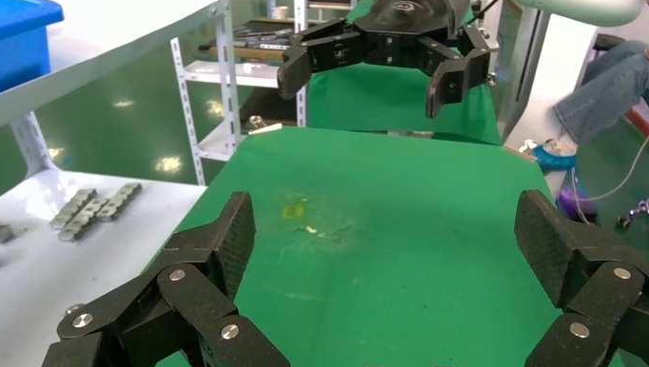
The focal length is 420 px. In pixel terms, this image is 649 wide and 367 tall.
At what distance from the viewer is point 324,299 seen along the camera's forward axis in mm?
475

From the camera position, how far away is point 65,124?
234.1 centimetres

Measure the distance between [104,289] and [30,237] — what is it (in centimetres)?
17.3

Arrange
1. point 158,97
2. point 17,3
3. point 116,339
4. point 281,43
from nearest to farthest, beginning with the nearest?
1. point 116,339
2. point 17,3
3. point 281,43
4. point 158,97

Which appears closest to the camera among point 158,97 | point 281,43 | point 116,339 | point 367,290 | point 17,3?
point 116,339

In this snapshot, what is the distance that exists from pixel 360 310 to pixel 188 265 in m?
0.38

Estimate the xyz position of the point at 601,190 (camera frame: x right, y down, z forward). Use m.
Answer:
(1.378, 0.036, 1.948)

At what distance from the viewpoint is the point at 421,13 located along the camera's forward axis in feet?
1.09

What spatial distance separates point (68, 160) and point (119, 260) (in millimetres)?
1695

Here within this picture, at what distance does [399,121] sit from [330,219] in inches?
26.29

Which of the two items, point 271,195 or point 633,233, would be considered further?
point 633,233

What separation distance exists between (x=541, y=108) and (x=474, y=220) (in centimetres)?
105.3

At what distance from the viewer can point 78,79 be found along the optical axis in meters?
0.40

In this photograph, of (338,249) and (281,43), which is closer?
(338,249)

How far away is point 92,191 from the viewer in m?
0.75

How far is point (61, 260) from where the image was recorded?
2.054 feet

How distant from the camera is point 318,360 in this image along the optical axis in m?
0.41

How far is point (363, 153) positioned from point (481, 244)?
0.919ft

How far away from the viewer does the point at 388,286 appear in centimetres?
49.0

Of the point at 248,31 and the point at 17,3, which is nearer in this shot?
the point at 17,3

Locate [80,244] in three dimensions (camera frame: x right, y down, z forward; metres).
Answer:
(-0.370, 0.093, 0.657)

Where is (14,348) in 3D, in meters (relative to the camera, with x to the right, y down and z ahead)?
(-0.355, 0.190, 0.504)

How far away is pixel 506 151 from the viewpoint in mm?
762
